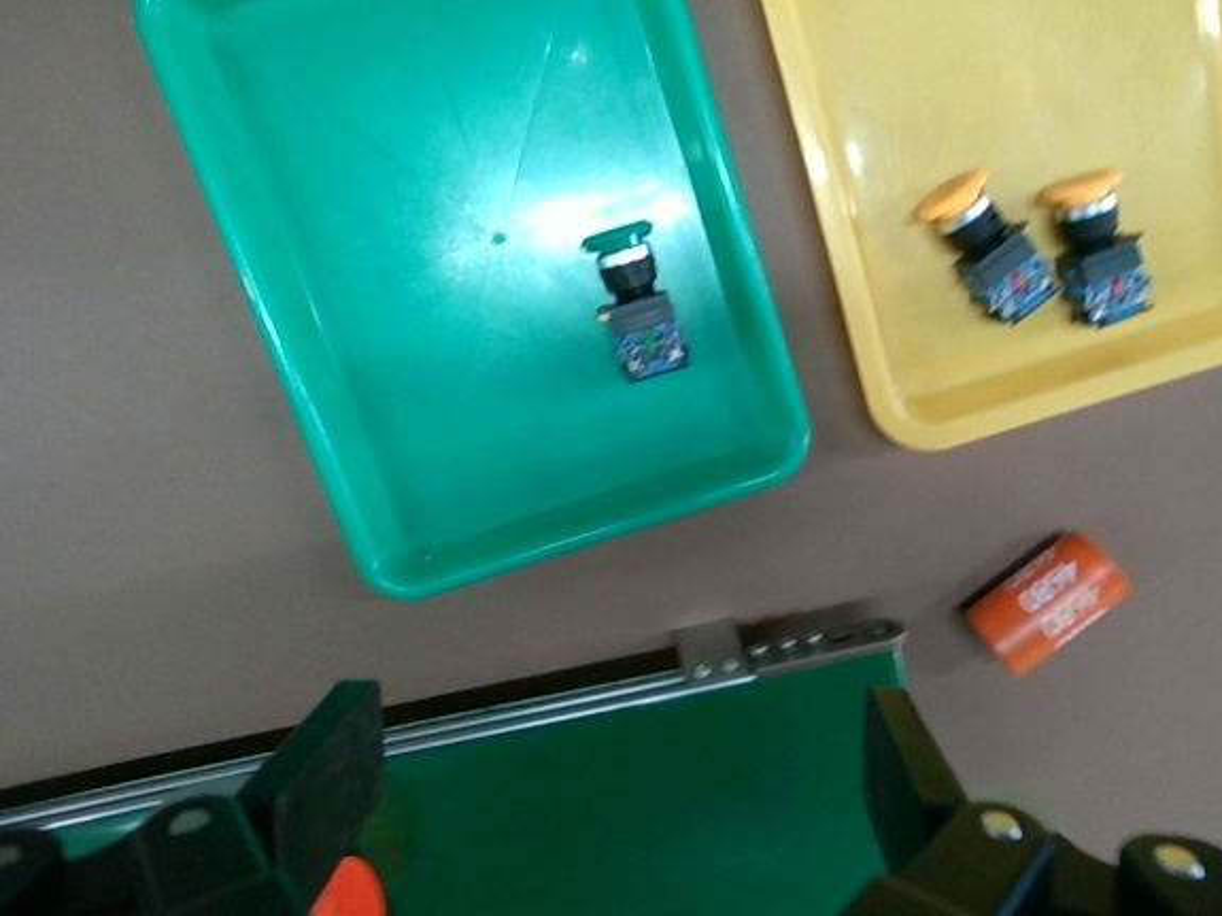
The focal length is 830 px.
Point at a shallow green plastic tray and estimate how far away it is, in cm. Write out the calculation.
Location: (428, 92)
Endpoints: (247, 290), (721, 139)
Apparent size = √((721 − 247)² + (290 − 139)²) = 497 px
Real size ≈ 24.7 cm
Depth = focal length × real size / apparent size = 830 × 24.7 / 497 = 41.2 cm
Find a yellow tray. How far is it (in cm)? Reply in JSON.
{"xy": [1042, 39], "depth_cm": 43.1}
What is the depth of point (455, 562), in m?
0.445
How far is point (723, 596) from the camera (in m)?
0.475
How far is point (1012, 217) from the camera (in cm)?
44.8
